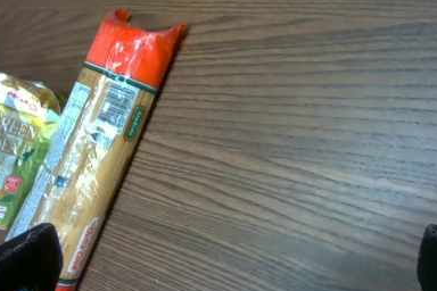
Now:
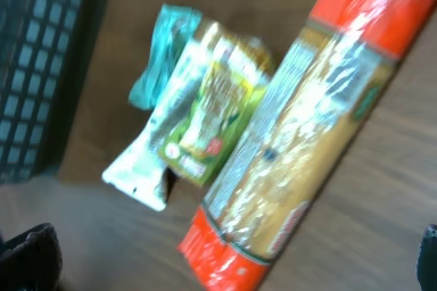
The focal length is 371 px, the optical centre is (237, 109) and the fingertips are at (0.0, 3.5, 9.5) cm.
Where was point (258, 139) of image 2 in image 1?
[51, 168]
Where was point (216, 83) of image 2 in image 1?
[4, 123]
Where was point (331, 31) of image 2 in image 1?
[102, 69]
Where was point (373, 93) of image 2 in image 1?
[140, 117]
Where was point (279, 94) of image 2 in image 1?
[66, 126]
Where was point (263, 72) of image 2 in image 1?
[48, 108]
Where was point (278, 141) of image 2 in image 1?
[67, 167]
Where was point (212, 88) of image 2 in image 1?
[0, 128]
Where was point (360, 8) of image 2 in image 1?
[122, 50]
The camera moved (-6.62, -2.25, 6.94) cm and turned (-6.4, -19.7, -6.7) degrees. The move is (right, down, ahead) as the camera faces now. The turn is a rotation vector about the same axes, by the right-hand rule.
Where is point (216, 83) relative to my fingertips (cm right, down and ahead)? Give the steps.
In image 1: (4, 123)
Lens distortion: small
With the camera's turn undone = (4, 123) rotated by (6.4, 19.7, 6.7) degrees = (157, 65)
Parallax in x = 157 - 216 = -59 px
Pixels from centre = 157 - 237 = -80 px
Depth = (focal length * move right - pixels from centre * move ahead) / parallax = (371 * (-6.62) - (-80) * 6.94) / (-59) = (-2456.02 - (-555.2)) / (-59) = -1900.82 / (-59) = 32.2 cm
Right of the camera = (x - centre x) * depth / focal length = (216 - 237) * 32.2 / 371 = -1.8 cm
Down from the camera = (y - centre y) * depth / focal length = (83 - 109) * 32.2 / 371 = -2.3 cm
From the fingertips = (right, down, depth) - fingertips = (-1.8, -2.3, 32.2) - (0.0, 3.5, 9.5) = (-1.8, -5.8, 22.7) cm
Would closing now pinch that exact spot? no
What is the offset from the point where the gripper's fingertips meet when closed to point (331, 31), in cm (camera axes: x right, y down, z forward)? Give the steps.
In image 1: (102, 69)
Lens distortion: small
With the camera's turn undone = (102, 69) rotated by (6.4, 19.7, 6.7) degrees = (241, 22)
Parallax in x = 241 - 331 = -90 px
Pixels from centre = 241 - 237 = 4 px
Depth = (focal length * move right - pixels from centre * move ahead) / parallax = (371 * (-6.62) - 4 * 6.94) / (-90) = (-2456.02 - 27.76) / (-90) = -2483.78 / (-90) = 27.6 cm
Right of the camera = (x - centre x) * depth / focal length = (331 - 237) * 27.6 / 371 = 7.0 cm
Down from the camera = (y - centre y) * depth / focal length = (31 - 109) * 27.6 / 371 = -5.8 cm
From the fingertips = (right, down, depth) - fingertips = (7.0, -5.8, 27.6) - (0.0, 3.5, 9.5) = (7.0, -9.3, 18.1) cm
Would closing now pinch that exact spot? no
